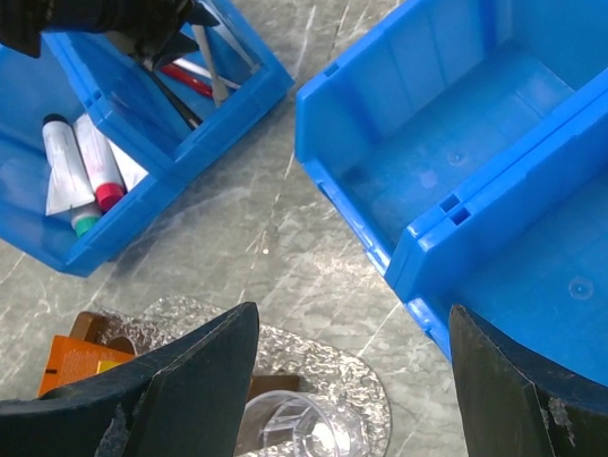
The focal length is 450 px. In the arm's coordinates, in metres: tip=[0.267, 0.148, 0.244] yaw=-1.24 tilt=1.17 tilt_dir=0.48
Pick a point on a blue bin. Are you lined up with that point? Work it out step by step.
Blue bin: at (88, 77)
Going straight down, the gripper lands at: (455, 355)
Error right in the picture ≈ -0.307 m
Error up in the picture ≈ 0.247 m
Picture right, in the arm's axes = (cos(yaw), sin(yaw)) = (cos(-1.24), sin(-1.24)) = (0.325, -0.946)
Picture up, in the arm's axes = (-sin(yaw), cos(yaw)) = (0.946, 0.325)
Move = error right × picture right + error up × picture up = -0.307 × (0.325, -0.946) + 0.247 × (0.946, 0.325) = (0.134, 0.371) m
Goal = tip + move = (0.267, 0.148) + (0.134, 0.371) = (0.401, 0.519) m
Length of the move = √(0.134² + 0.371²) = 0.394 m
Lined up (within 0.02 m)? 0.394 ≥ 0.02, so no
